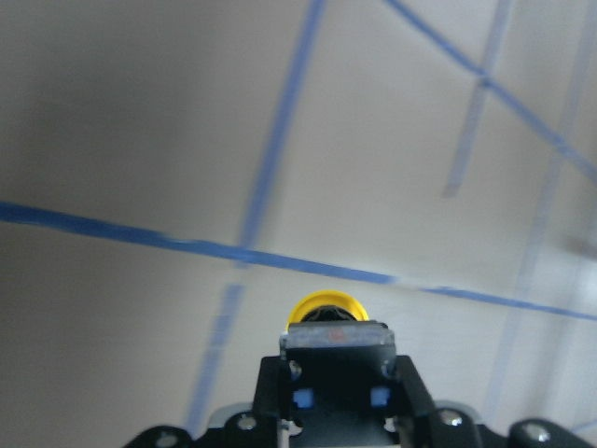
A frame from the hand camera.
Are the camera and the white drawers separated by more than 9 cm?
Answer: not found
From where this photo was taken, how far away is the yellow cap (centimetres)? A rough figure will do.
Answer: 19 cm
